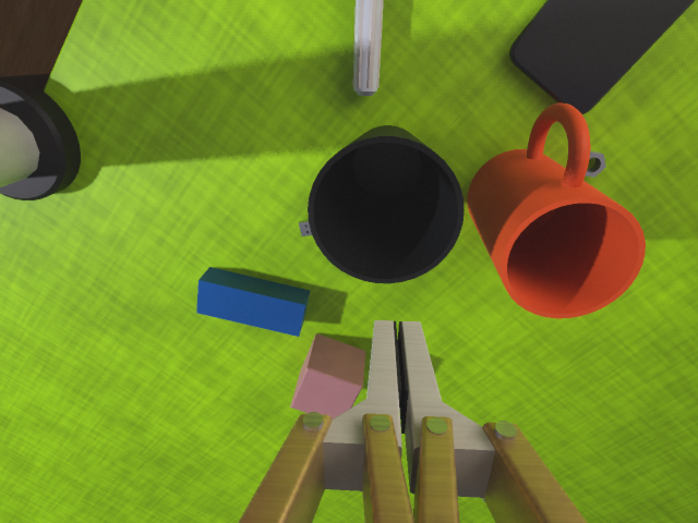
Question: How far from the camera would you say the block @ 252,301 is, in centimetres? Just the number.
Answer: 35.0

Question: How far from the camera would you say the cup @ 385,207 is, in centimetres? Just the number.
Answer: 30.6

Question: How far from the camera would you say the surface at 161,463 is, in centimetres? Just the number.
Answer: 49.3

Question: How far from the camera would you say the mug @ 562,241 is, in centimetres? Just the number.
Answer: 28.8

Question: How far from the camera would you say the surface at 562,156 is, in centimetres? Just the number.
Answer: 30.0

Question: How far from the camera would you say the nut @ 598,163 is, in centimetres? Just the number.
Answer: 29.5

